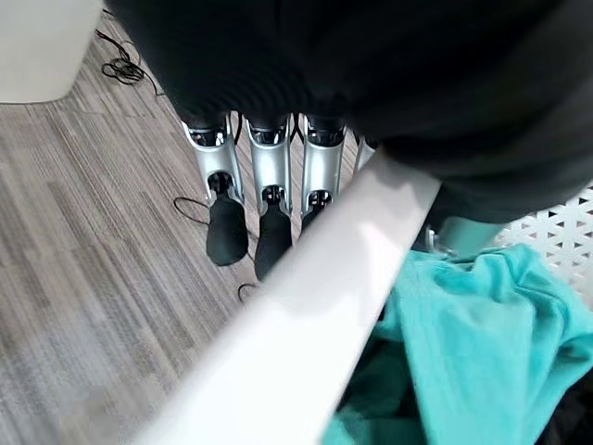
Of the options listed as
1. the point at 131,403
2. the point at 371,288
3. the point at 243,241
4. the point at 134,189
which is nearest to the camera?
the point at 371,288

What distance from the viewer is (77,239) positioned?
616mm

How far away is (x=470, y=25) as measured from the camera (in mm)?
43

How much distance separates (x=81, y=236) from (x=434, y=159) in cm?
75.2

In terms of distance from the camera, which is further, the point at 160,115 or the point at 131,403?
the point at 160,115

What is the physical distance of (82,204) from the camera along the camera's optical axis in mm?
664

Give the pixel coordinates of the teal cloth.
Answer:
[483, 344]

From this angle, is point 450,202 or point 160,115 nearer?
point 450,202

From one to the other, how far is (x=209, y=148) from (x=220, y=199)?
22mm

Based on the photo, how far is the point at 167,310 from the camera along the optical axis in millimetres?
643

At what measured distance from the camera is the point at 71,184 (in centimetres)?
67.4

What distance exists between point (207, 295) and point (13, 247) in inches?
14.61

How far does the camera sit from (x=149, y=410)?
20.74 inches

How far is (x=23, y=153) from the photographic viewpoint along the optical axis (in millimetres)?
647

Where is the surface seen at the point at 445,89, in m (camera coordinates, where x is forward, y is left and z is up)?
(0.049, -0.024, 0.025)

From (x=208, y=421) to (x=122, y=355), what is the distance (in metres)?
0.631

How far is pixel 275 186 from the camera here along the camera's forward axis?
0.146m

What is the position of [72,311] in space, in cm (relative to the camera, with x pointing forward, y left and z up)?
(54.0, 42.8, -13.4)
